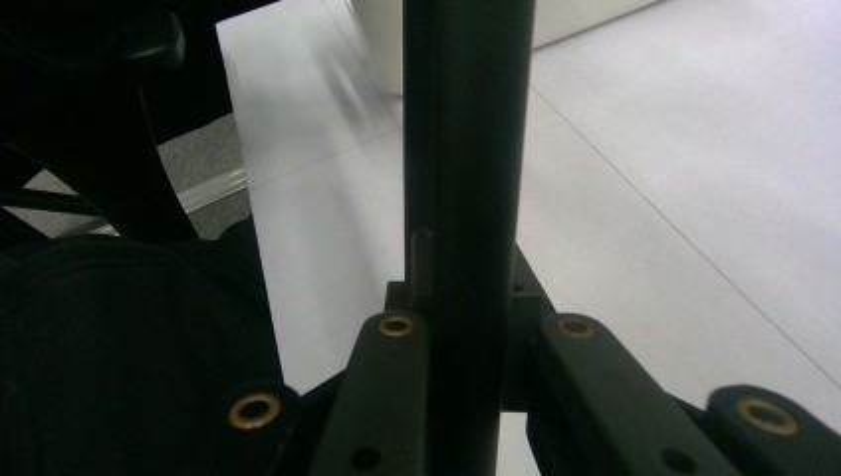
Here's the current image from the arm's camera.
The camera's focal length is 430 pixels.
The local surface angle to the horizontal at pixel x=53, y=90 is 65°.
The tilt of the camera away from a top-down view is 37°.
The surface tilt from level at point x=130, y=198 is 86°.
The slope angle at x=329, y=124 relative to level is 0°.
